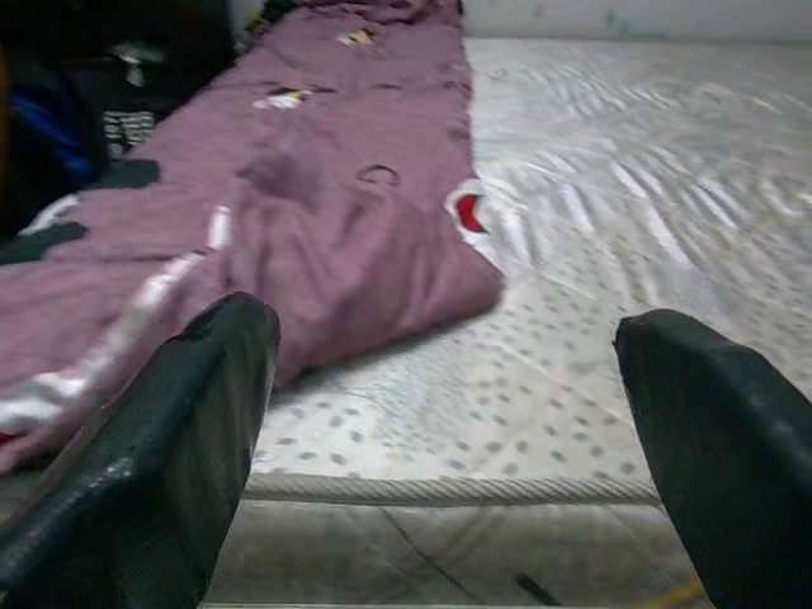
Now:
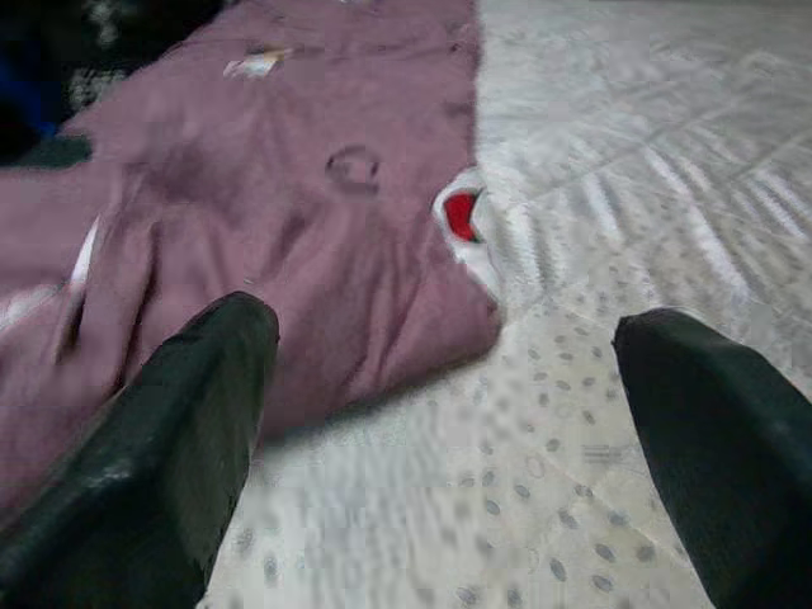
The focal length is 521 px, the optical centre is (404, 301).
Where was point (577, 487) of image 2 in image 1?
[563, 386]
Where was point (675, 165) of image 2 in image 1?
[636, 176]
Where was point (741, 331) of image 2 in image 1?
[686, 294]
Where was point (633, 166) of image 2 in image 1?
[602, 177]
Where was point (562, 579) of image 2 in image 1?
[554, 436]
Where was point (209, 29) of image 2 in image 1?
[235, 73]
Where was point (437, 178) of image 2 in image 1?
[446, 185]
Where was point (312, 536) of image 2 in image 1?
[382, 417]
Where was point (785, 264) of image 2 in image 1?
[720, 246]
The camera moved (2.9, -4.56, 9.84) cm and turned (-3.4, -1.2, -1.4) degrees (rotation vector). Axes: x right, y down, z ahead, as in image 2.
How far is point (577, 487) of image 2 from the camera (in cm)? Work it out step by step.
Match in image 1: (563, 386)
Lens distortion: small
With the camera's turn undone = (563, 386) rotated by (3.4, 1.2, 1.4) degrees = (572, 359)
Disparity in y = 359 − 487 = -128 px
Pixels from centre = 359 − 301 = 58 px
Depth = (focal length × move down − pixels from centre × move ahead) ÷ disparity = (521 × (-4.56) − 58 × 9.84) ÷ (-128) = (-2375.76 − 570.72) ÷ (-128) = -2946.48 ÷ (-128) = 23.0 cm
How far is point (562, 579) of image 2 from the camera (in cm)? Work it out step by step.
Match in image 1: (554, 436)
Lens distortion: small
With the camera's turn undone = (554, 436) rotated by (3.4, 1.2, 1.4) degrees = (561, 408)
Disparity in y = 408 − 579 = -171 px
Pixels from centre = 408 − 301 = 107 px
Depth = (focal length × move down − pixels from centre × move ahead) ÷ disparity = (521 × (-4.56) − 107 × 9.84) ÷ (-171) = (-2375.76 − 1052.88) ÷ (-171) = -3428.64 ÷ (-171) = 20.1 cm
